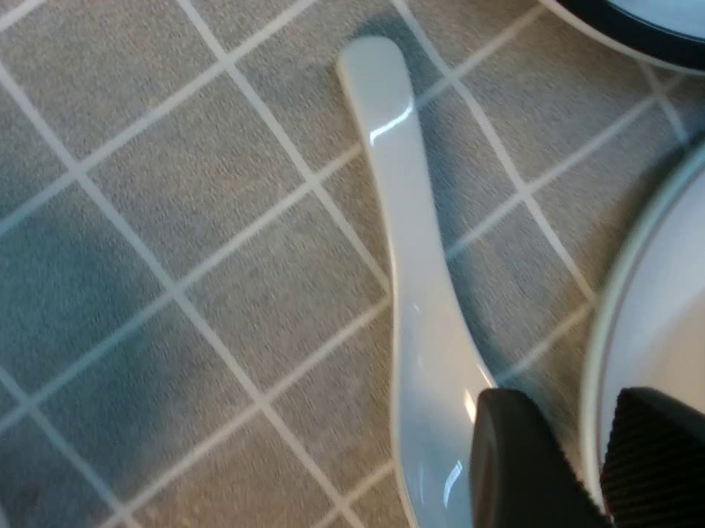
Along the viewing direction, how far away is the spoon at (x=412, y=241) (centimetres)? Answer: 17.7 centimetres.
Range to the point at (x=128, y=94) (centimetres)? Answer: 16.4 centimetres.
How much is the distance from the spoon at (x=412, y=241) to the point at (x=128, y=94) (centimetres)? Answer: 8.2 centimetres.
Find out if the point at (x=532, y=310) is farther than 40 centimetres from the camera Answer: No.
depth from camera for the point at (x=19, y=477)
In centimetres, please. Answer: 16.6 centimetres.
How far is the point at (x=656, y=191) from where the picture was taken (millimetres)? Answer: 197 millimetres.
